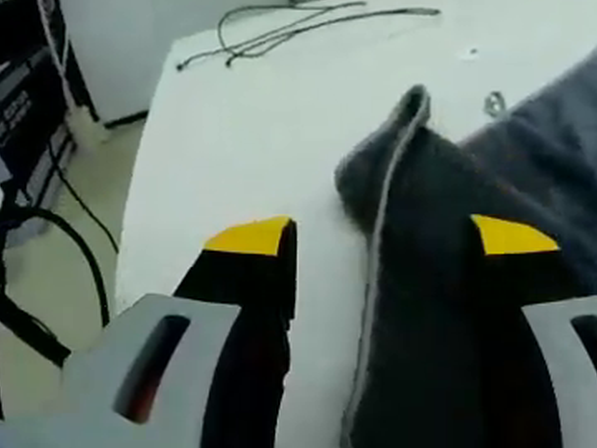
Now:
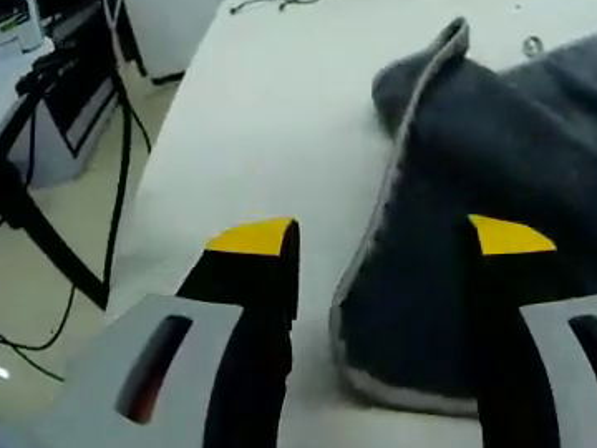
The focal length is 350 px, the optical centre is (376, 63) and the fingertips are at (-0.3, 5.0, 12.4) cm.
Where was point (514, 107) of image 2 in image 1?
[486, 190]
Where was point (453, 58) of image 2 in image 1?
[416, 137]
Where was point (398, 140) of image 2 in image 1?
[374, 248]
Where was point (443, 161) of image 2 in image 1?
[422, 266]
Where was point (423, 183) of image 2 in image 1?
[404, 293]
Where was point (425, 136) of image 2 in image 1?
[400, 240]
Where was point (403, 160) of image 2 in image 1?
[381, 274]
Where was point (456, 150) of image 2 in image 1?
[434, 254]
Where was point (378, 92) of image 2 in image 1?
[344, 187]
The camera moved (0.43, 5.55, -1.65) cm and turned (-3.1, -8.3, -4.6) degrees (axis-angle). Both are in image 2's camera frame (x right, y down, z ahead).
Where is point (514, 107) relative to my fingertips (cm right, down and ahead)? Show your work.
Same point in image 1: (486, 190)
Lens distortion: too large to triangulate
Depth ≈ 22.9 cm
Right of the camera ≈ 9.7 cm
Down from the camera ≈ 3.1 cm
From the fingertips = (right, down, depth) - fingertips = (9.7, 3.1, 22.9) - (-0.3, 5.0, 12.4) = (10.0, -1.9, 10.5) cm
Between the fingers? no
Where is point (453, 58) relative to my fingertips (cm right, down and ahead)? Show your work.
Same point in image 1: (416, 137)
Lens distortion: small
With the camera's turn undone = (416, 137) rotated by (3.1, 8.3, 4.6) degrees = (462, 124)
Disparity in y = 124 - 58 = 66 px
Pixels from centre = 124 - 63 = 61 px
Depth = (focal length × move down - pixels from centre × move ahead) / disparity = (350 × 5.55 - 61 × (-1.65)) / 66 = (1942.5 - (-100.65)) / 66 = 2043.15 / 66 = 31.0 cm
Right of the camera = (x - centre x) × depth / focal length = (453 - 376) × 31.0 / 350 = 6.8 cm
Down from the camera = (y - centre y) × depth / focal length = (58 - 63) × 31.0 / 350 = -0.4 cm
From the fingertips = (right, down, depth) - fingertips = (6.8, -0.4, 31.0) - (-0.3, 5.0, 12.4) = (7.1, -5.4, 18.6) cm
Between the fingers? no
